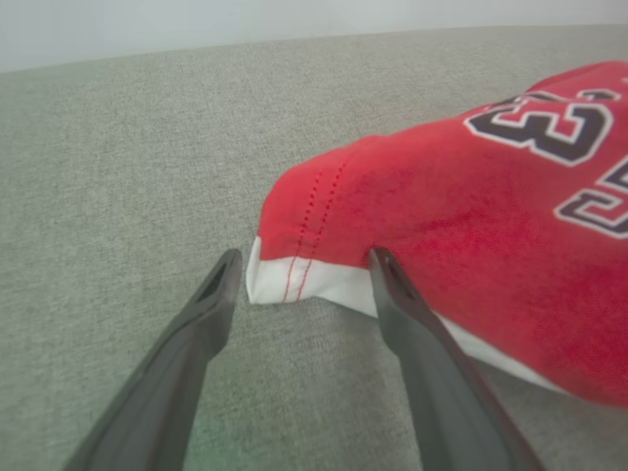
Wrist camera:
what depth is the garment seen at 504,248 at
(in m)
0.088
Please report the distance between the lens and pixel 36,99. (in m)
0.177
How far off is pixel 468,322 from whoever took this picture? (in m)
0.096
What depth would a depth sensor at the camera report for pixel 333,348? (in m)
0.107
